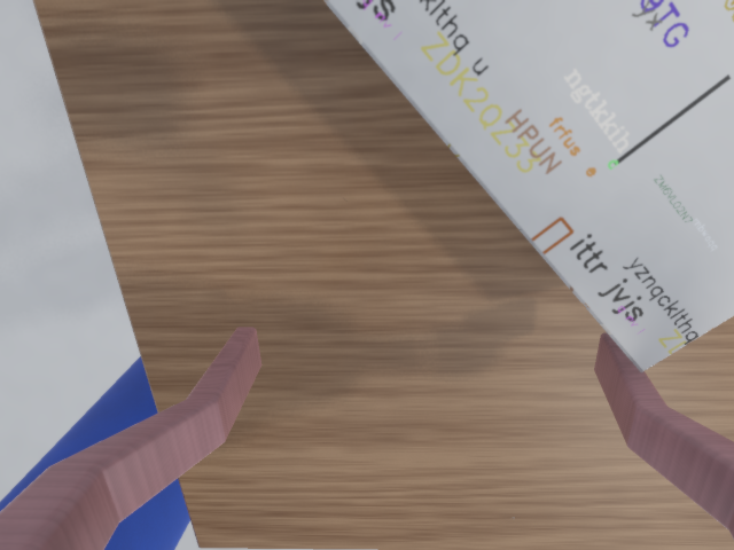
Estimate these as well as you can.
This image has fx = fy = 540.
How much reach is still needed along the approach axis to get level with point <590, 366> in millimetres? 28 millimeters.
left/right + up/down from the gripper axis to point <587, 460>
Answer in millimetres. 60 millimeters to the right; 69 millimeters down.
In the direction the gripper is pointing, how far off is point <311, 237> in millimetres? 33 millimeters.
How far laterally do the gripper fingers have to travel to be aligned with point <590, 366> in millimetres? 56 millimeters to the right.
What is the remaining forward travel for the fingers to reach point <587, 460> in millimetres? 26 millimeters.
How far laterally do the gripper fingers have to travel to be aligned with point <311, 237> in millimetres? 37 millimeters to the left.
State the up/down offset of point <311, 237> from the gripper's pointing line in the end effector's frame. Answer in millimetres. 20 millimeters up.
